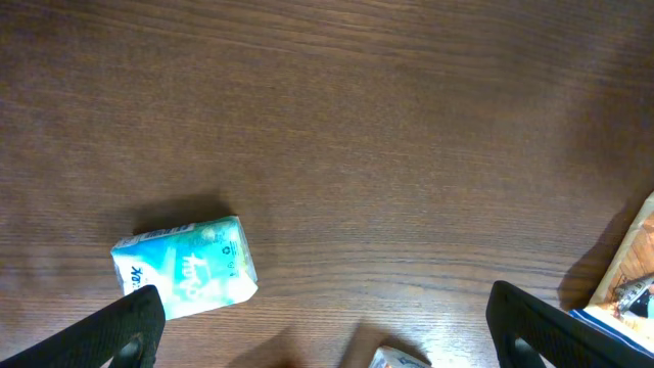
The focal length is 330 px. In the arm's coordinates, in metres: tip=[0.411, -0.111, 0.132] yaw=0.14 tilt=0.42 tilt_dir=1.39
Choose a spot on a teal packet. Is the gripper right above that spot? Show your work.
Teal packet: at (189, 259)
Where the gripper would land: (299, 221)
Offset right in the image ≈ -0.067 m
Offset up in the image ≈ -0.017 m
Image right, in the arm's axes = (cos(yaw), sin(yaw)) = (cos(0.14), sin(0.14)) = (0.990, 0.140)
Image up, in the arm's axes = (-sin(yaw), cos(yaw)) = (-0.140, 0.990)
Move = offset right × image right + offset up × image up = -0.067 × (0.990, 0.140) + (-0.017) × (-0.140, 0.990) = (-0.064, -0.026) m
Goal = tip + move = (0.411, -0.111) + (-0.064, -0.026) = (0.347, -0.137) m
Distance to move = √((-0.064)² + (-0.026)²) = 0.069 m
Lined up (within 0.02 m)? 0.069 ≥ 0.02, so no
